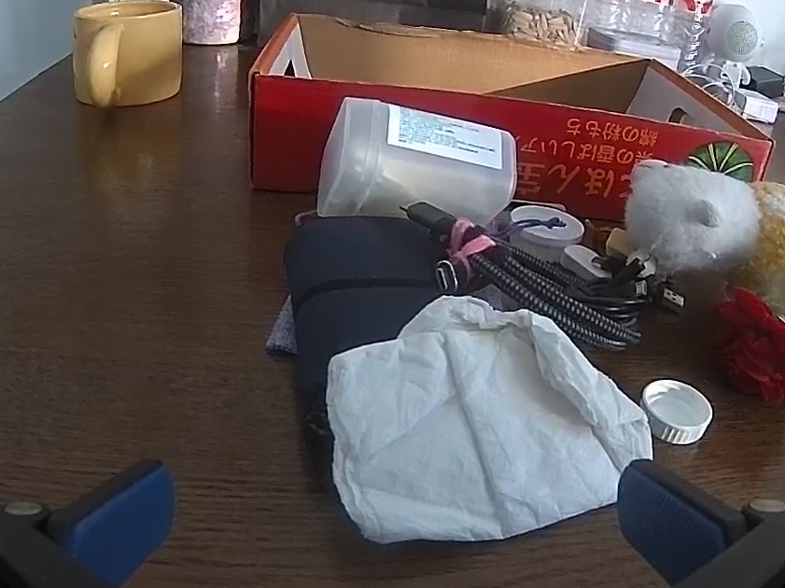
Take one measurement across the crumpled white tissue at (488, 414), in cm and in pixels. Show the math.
True size ≈ 7.8 cm
Edge pixels: (480, 301), (498, 540)
Apparent size = √((498 - 480)² + (540 - 301)²) = 240 px
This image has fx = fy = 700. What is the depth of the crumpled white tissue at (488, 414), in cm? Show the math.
Distance = focal length × true size / apparent size = 700 × 7.8 / 240 = 22.8 cm
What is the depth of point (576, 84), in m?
0.589
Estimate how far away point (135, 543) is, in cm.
11.2
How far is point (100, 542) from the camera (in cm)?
10.0
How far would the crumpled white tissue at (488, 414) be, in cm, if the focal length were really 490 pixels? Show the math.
Distance = focal length × true size / apparent size = 490 × 7.8 / 240 = 15.9 cm
